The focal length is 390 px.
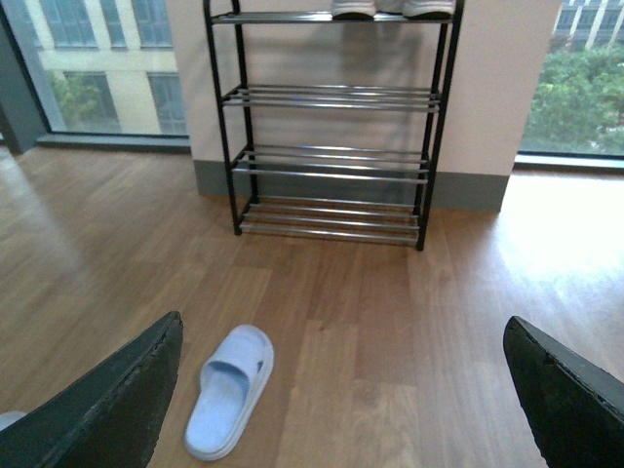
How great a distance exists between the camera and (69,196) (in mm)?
1287

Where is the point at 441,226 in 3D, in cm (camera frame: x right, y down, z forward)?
(35.8, -3.3, 107.8)

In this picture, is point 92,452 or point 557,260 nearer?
point 92,452

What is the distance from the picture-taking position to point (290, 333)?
0.76 m

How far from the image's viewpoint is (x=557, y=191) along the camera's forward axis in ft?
4.06

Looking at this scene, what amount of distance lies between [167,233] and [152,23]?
3.018 ft

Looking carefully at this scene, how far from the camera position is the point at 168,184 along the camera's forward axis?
1.35 m

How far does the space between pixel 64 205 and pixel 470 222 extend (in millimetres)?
1248

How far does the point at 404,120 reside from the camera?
1112 mm

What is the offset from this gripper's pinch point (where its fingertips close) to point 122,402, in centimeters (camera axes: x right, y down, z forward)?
(-4.3, 0.8, -2.9)

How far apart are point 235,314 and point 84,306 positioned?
1.103ft

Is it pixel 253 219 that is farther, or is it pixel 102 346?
pixel 253 219

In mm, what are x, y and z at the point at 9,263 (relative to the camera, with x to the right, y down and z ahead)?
(-770, 64, 977)

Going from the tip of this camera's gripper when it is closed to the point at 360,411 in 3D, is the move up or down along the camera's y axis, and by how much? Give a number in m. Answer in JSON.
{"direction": "down", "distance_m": 0.257}

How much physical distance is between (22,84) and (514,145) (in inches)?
73.28

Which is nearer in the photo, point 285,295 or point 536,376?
point 536,376

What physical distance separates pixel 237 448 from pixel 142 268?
533mm

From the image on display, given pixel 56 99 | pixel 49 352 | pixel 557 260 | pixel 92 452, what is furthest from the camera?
pixel 56 99

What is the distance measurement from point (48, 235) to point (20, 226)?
0.402 ft

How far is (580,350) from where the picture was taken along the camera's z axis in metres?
0.71

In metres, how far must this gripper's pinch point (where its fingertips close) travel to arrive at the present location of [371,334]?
0.68

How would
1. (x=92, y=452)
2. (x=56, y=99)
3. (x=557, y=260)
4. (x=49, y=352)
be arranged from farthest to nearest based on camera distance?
(x=56, y=99) > (x=557, y=260) > (x=49, y=352) > (x=92, y=452)

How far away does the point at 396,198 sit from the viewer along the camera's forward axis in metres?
1.23

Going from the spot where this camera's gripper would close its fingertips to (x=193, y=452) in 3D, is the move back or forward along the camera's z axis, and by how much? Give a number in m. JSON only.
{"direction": "forward", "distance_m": 0.471}

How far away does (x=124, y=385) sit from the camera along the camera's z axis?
0.07 metres

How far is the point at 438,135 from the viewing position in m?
0.86

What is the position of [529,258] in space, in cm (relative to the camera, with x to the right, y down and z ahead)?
(53.2, 5.0, 94.4)
